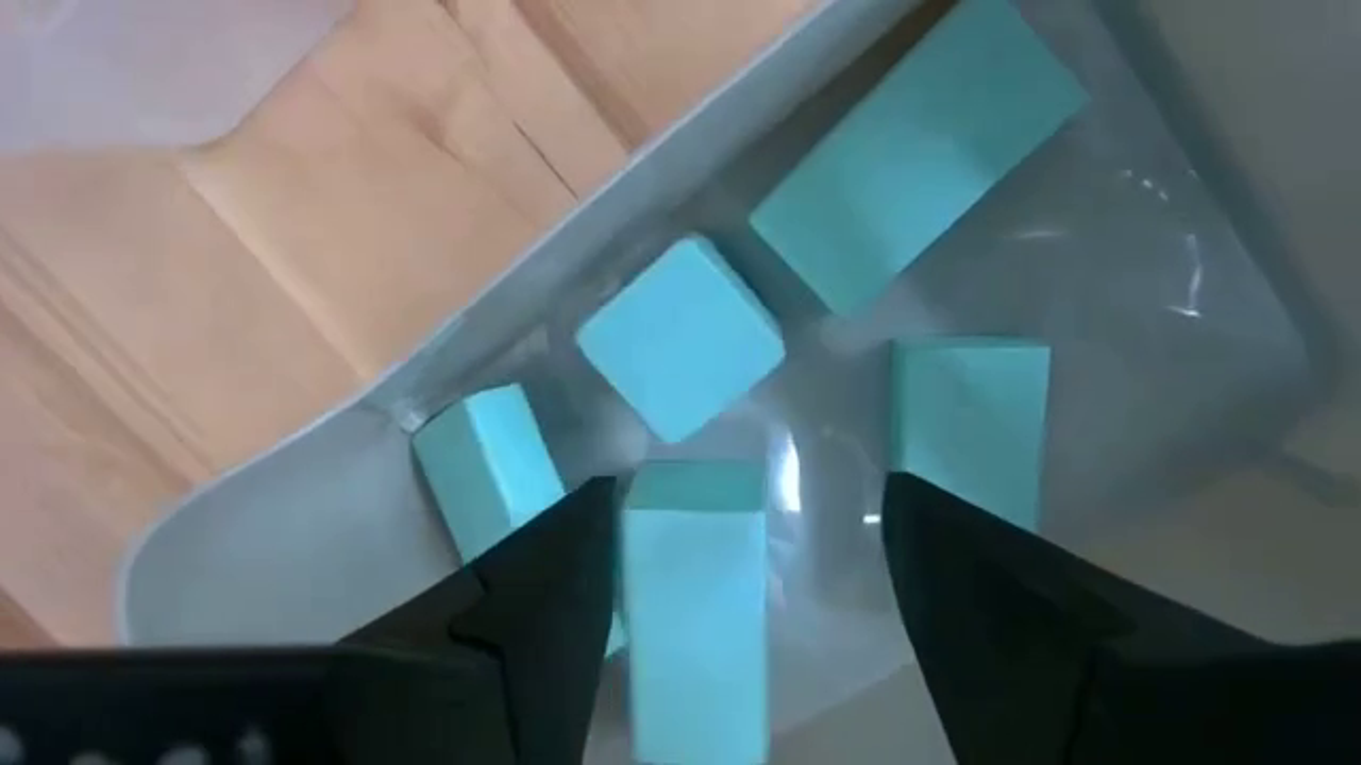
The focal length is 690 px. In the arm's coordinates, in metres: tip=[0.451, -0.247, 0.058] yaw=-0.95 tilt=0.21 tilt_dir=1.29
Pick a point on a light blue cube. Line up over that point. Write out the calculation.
Light blue cube: pixel (683, 343)
Where the gripper would land: (769, 418)
Gap right in the picture ~ -0.015 m
Gap up in the picture ~ 0.022 m
Picture right, in the arm's axes = (cos(yaw), sin(yaw)) = (cos(-0.95), sin(-0.95)) = (0.582, -0.813)
Picture up, in the arm's axes = (-sin(yaw), cos(yaw)) = (0.813, 0.582)
Move = gap right * picture right + gap up * picture up = -0.015 * (0.582, -0.813) + 0.022 * (0.813, 0.582) = (0.009, 0.025) m
Goal = tip + move = (0.451, -0.247) + (0.009, 0.025) = (0.460, -0.222) m
Length of the move = sqrt(0.009**2 + 0.025**2) = 0.027 m
Lined up to begin with (within 0.02 m)? 0.027 >= 0.02, so no
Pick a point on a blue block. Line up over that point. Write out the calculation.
Blue block: pixel (981, 94)
Where the gripper would land: (769, 418)
Gap right in the picture ~ 0.039 m
Gap up in the picture ~ 0.068 m
Picture right, in the arm's axes = (cos(yaw), sin(yaw)) = (cos(-0.95), sin(-0.95)) = (0.582, -0.813)
Picture up, in the arm's axes = (-sin(yaw), cos(yaw)) = (0.813, 0.582)
Move = gap right * picture right + gap up * picture up = 0.039 * (0.582, -0.813) + 0.068 * (0.813, 0.582) = (0.078, 0.008) m
Goal = tip + move = (0.451, -0.247) + (0.078, 0.008) = (0.529, -0.239) m
Length of the move = sqrt(0.078**2 + 0.008**2) = 0.078 m
Lined up to begin with (within 0.02 m)? 0.078 >= 0.02, so no
